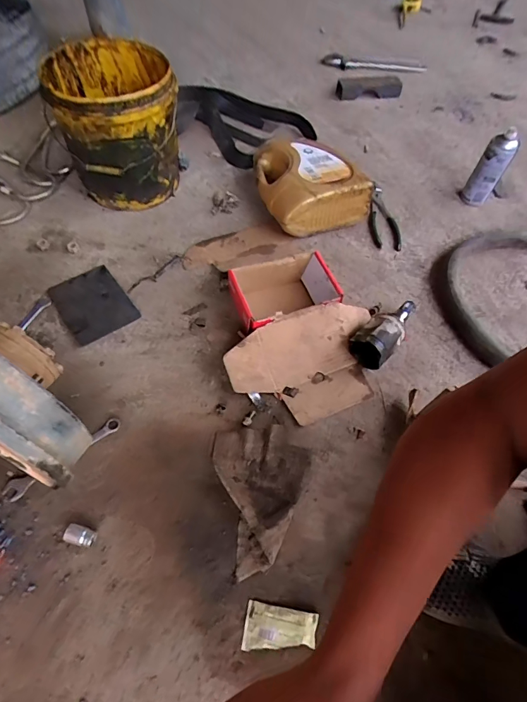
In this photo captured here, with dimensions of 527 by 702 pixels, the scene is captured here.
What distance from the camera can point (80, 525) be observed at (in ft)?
1.953

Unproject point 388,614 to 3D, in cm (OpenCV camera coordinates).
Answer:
(9.0, 19.0, 29.6)

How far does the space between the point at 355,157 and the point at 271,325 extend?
26.46 inches

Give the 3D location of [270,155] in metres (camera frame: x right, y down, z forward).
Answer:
(0.016, -0.468, 0.981)

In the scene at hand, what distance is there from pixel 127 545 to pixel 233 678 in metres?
0.219

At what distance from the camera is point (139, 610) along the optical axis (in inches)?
21.52

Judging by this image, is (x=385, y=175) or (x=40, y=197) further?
(x=385, y=175)

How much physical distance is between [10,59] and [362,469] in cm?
130.2

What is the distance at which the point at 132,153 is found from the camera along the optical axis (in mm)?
835

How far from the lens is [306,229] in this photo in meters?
0.895

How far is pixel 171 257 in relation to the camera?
35.09 inches

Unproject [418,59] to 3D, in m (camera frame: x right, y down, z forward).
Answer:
(0.458, -0.863, 1.210)

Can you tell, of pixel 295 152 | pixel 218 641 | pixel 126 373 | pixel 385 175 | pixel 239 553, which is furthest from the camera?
pixel 385 175

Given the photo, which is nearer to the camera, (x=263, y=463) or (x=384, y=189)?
(x=263, y=463)

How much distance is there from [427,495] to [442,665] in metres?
0.361

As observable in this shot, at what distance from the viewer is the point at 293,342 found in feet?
2.428

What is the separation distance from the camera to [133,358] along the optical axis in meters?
0.748

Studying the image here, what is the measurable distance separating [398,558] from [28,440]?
0.379m

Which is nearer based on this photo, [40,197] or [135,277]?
[135,277]

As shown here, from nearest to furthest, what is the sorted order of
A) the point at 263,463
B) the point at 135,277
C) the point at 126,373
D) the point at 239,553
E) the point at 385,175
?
the point at 239,553 < the point at 263,463 < the point at 126,373 < the point at 135,277 < the point at 385,175

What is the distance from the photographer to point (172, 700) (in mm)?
492

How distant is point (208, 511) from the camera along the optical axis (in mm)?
619

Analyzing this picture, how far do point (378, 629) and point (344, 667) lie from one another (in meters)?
0.037
